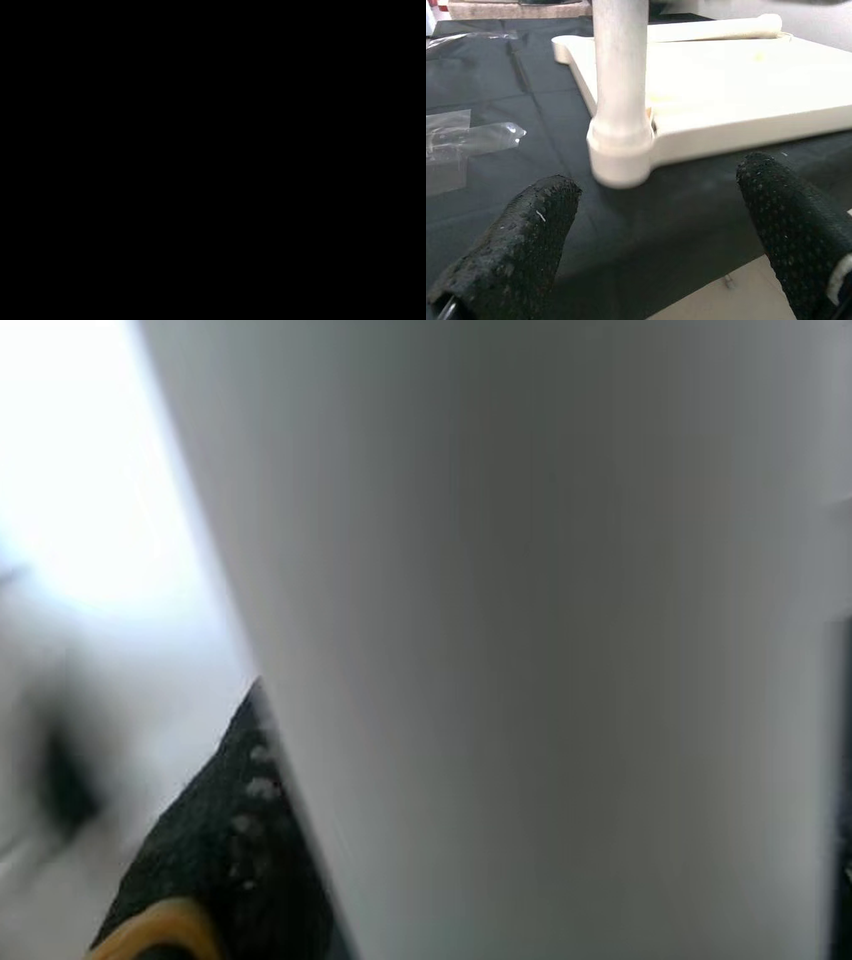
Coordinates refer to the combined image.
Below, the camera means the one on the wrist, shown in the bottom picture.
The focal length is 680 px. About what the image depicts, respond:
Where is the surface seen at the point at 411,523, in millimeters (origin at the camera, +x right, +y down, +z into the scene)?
(-1, -8, 44)

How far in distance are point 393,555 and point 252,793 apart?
0.100 ft

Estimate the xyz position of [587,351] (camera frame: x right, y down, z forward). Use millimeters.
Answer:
(10, -17, 39)

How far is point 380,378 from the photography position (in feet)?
0.134

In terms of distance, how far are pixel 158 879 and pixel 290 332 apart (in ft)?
0.154

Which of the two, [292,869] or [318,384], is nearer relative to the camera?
[318,384]

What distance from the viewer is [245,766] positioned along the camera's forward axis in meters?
0.065

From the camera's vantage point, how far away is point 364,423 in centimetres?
4.2

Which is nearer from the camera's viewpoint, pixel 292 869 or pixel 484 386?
pixel 484 386

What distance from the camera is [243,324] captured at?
4.2cm

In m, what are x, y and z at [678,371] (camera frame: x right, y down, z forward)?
(0.015, -0.016, 0.040)

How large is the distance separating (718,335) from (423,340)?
0.058ft

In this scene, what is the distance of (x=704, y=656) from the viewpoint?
0.047m

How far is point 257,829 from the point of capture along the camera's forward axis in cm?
6.3

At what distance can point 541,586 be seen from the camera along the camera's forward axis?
1.75 inches

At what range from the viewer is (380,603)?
47mm

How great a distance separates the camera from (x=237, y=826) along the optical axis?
6.2cm
